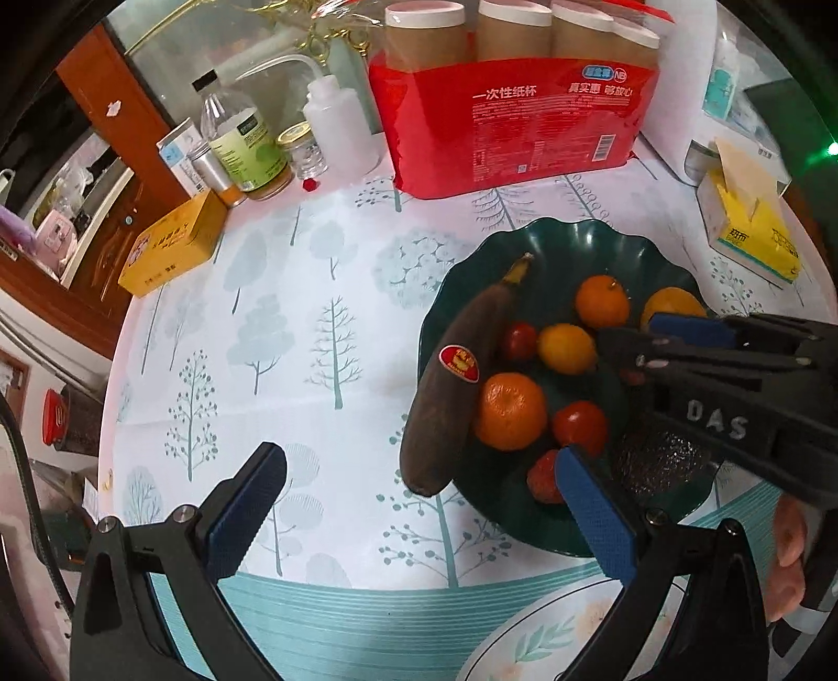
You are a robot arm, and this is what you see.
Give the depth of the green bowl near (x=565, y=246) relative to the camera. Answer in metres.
about 0.225 metres

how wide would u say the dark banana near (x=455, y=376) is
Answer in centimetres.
about 3.3 centimetres

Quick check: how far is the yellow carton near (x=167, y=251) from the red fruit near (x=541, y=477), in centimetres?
about 45.1 centimetres

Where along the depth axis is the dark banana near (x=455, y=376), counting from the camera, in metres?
about 0.166 metres

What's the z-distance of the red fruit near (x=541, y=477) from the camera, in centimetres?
about 15.9 centimetres

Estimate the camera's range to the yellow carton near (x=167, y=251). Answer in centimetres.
about 29.8 centimetres

